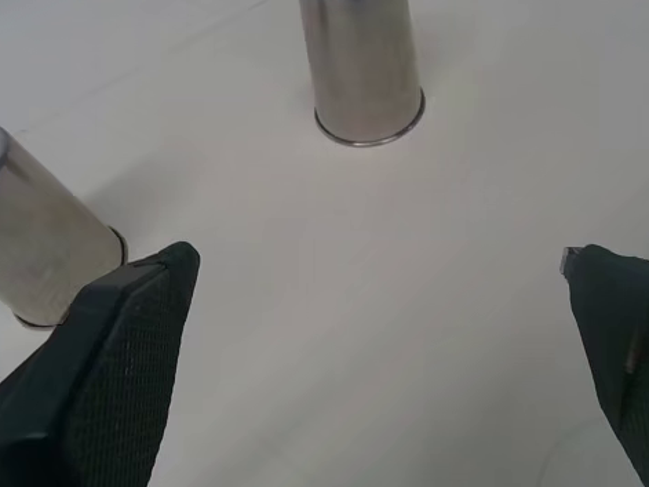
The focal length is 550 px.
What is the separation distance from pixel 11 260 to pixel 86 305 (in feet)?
0.56

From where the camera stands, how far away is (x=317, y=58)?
9.75 inches

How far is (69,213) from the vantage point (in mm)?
230

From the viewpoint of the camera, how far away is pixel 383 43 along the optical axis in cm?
23.5

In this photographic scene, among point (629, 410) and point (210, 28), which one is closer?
point (629, 410)

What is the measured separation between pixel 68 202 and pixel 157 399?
17.6 centimetres

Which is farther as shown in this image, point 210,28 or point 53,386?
point 210,28

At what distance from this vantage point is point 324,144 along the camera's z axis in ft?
0.91

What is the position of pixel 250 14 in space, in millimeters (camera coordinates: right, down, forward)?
(-49, -151, 351)

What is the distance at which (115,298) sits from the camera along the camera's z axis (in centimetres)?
7.3

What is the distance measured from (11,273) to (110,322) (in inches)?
7.10

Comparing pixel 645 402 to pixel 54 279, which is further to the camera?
pixel 54 279

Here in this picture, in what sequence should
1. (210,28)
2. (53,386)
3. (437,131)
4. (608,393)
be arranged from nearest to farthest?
(53,386) → (608,393) → (437,131) → (210,28)

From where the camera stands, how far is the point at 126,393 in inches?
2.78

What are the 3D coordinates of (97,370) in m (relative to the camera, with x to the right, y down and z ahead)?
(-0.026, 0.015, 0.064)

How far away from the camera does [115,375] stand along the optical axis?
68mm

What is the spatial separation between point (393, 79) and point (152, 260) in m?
0.18

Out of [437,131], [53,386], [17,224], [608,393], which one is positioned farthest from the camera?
[437,131]

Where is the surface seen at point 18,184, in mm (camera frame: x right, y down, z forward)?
(-115, -22, 203)

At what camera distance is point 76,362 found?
0.06 m

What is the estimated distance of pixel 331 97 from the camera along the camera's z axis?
0.853ft

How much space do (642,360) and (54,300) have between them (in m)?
0.23

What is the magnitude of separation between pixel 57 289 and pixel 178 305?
168 millimetres
